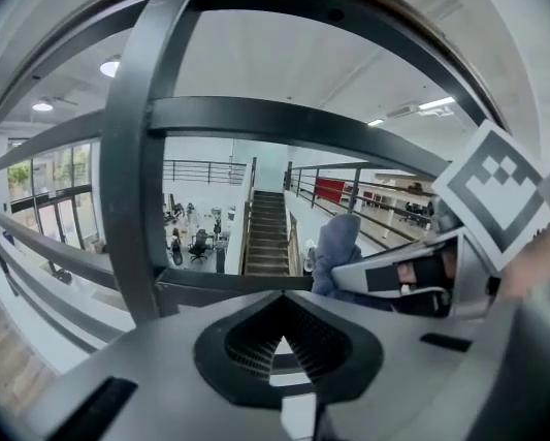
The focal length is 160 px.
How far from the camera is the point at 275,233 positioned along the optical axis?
488.8 cm

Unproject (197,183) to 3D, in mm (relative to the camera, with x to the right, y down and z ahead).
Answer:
(-3120, -1472, 5828)

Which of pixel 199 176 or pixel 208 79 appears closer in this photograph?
pixel 208 79

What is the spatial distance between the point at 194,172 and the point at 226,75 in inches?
147.32

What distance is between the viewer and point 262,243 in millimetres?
4614

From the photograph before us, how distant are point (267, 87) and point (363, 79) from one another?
294.3 centimetres

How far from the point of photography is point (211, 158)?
5.866 m

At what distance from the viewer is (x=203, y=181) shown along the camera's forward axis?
5857 mm

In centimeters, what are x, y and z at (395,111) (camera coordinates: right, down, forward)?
(309.1, -280.4, 283.0)

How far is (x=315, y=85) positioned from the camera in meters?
3.619

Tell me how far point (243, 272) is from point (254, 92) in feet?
19.118

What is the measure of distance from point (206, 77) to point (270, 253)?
568.2 centimetres

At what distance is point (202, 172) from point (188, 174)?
608 mm

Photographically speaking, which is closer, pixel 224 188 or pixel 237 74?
pixel 237 74

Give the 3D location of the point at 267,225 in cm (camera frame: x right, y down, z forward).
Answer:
(-23.5, 17.0, 504.2)

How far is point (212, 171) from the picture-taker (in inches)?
230.47

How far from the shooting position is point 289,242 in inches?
187.38

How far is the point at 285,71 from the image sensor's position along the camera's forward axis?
10.455 feet

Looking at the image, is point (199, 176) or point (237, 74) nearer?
point (237, 74)

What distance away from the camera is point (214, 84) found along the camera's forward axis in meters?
3.854

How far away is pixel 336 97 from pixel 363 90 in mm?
960
